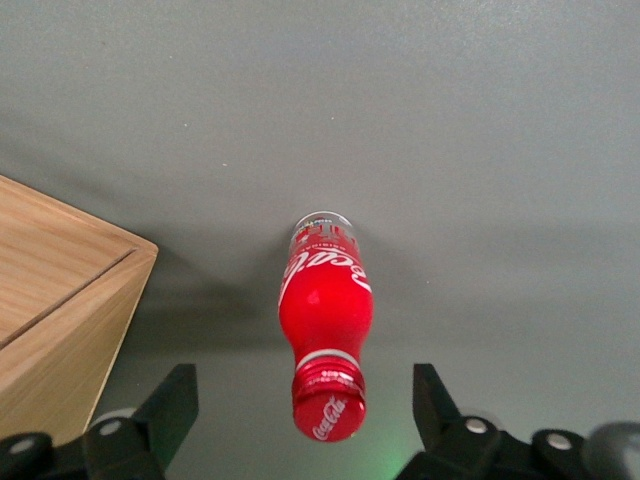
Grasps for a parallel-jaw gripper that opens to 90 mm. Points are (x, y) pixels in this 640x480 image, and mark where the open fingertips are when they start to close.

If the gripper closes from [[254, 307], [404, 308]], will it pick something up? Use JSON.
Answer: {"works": false, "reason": "slips"}

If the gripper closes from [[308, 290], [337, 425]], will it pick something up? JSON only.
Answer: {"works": true}

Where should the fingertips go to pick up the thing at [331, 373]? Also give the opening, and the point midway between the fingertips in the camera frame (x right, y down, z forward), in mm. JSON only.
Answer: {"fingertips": [[254, 346], [399, 349]], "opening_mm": 61, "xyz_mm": [1, 45, 162]}

